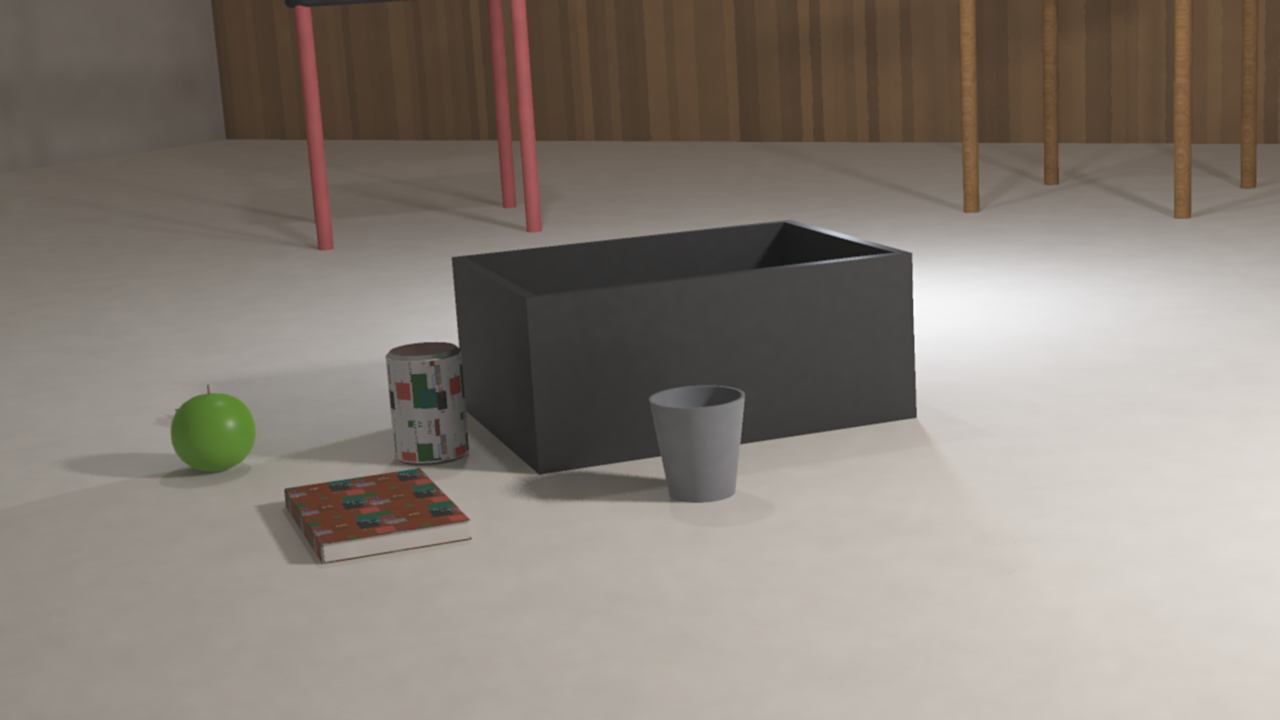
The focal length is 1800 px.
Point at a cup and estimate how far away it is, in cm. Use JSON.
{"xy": [699, 440], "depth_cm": 156.9}
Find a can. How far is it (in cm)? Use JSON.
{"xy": [427, 403], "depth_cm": 175.0}
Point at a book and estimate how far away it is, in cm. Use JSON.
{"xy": [375, 515], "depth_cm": 155.1}
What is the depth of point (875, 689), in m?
1.165
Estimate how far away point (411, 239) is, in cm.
331.8
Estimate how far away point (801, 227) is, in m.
2.018
